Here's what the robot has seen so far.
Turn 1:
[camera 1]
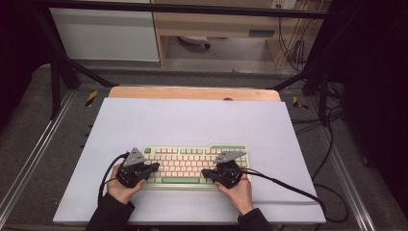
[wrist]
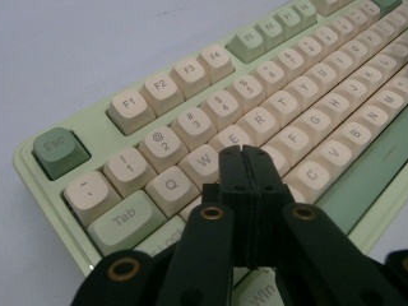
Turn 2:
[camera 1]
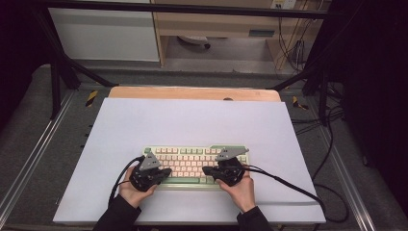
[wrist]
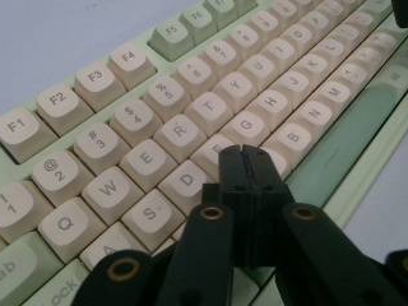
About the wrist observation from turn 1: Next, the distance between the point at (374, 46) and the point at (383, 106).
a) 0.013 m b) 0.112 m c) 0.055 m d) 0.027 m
c) 0.055 m

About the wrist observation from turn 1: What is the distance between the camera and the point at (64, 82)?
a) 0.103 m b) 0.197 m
b) 0.197 m

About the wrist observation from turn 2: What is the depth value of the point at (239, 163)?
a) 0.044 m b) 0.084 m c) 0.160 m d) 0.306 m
b) 0.084 m

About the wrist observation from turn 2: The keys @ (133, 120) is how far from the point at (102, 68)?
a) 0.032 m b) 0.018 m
a) 0.032 m

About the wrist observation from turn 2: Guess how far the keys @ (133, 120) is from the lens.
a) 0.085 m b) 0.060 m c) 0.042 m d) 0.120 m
d) 0.120 m

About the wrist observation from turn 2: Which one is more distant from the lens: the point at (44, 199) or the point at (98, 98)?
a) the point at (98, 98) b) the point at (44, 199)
a) the point at (98, 98)

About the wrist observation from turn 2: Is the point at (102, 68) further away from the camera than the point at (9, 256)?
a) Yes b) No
a) Yes

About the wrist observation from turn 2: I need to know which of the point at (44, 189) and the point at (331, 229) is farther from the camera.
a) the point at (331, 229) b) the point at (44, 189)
b) the point at (44, 189)

